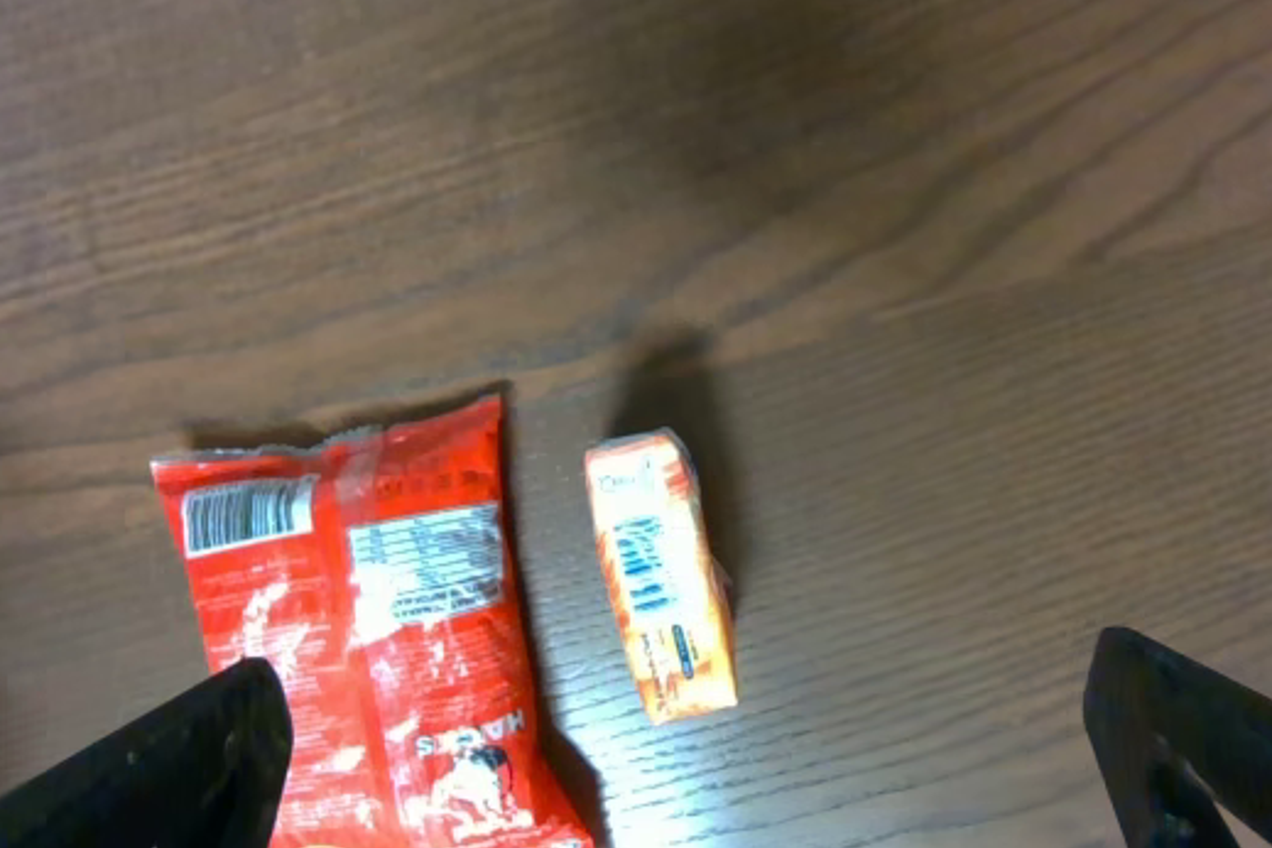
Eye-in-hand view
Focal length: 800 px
depth to the white barcode label at [241, 513]	9.3 inches
depth to the red pouch at [339, 537]	9.1 inches
depth to the orange box	8.2 inches
the red pouch at [339, 537] ↔ the orange box at [655, 557] distance	3.8 inches
the orange box_width	1.1 inches
the white barcode label at [241, 513] max extent	1.5 inches
the orange box major axis length	3.0 inches
